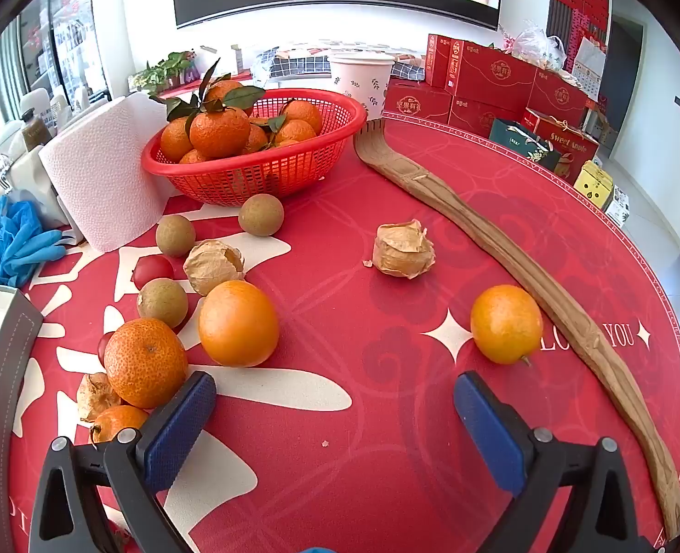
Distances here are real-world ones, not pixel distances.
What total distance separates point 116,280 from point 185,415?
0.408 feet

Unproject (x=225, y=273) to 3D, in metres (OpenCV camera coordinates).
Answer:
(-0.053, -0.002, 0.124)

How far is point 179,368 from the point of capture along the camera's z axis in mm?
97

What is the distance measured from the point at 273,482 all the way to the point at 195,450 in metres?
0.035

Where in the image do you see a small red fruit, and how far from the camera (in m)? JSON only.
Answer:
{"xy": [152, 269], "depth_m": 0.125}

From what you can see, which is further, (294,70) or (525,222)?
(294,70)

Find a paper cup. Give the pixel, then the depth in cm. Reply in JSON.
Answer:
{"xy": [364, 86], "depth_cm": 23.7}

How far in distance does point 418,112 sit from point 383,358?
127.8 cm

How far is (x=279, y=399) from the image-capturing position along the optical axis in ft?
0.346

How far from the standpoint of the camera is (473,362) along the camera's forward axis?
11.6 cm

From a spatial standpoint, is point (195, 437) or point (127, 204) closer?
point (195, 437)

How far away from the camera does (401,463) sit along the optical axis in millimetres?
89

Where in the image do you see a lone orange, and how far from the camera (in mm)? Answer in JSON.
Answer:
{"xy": [506, 324], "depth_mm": 99}

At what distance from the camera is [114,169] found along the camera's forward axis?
130 millimetres

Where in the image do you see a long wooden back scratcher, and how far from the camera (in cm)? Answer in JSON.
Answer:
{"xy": [524, 266], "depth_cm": 14.4}

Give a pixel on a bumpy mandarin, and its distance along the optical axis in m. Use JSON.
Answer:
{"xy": [145, 362], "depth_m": 0.084}

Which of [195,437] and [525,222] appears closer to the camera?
[195,437]

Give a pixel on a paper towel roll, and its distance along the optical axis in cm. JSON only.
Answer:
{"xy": [106, 177], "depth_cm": 12.8}

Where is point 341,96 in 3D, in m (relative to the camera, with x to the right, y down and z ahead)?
(0.002, -0.153, 0.205)

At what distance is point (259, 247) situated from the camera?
15.9 centimetres

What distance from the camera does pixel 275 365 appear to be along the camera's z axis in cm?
11.5

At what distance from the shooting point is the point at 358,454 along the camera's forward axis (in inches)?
3.61
